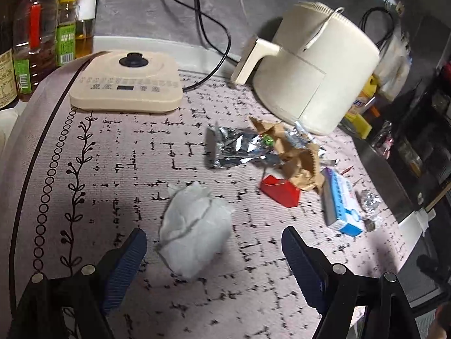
What's the white tissue wad at x=195, y=229's width? [millimeters]
64 mm
Who's closer to the camera, the white tissue wad at x=195, y=229 or the bench at x=135, y=169?
the white tissue wad
